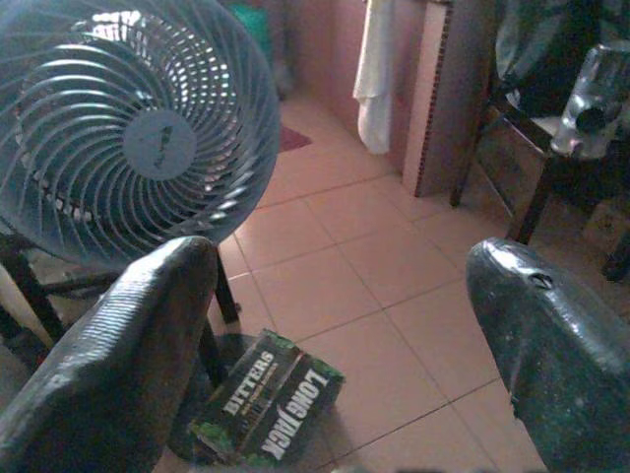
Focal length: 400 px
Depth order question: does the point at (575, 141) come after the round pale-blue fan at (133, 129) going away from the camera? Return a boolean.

True

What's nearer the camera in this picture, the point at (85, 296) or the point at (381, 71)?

point at (85, 296)

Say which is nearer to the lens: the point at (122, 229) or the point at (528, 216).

point at (122, 229)

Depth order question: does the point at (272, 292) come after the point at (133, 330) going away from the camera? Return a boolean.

True

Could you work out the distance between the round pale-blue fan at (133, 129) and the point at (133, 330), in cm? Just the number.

29.8

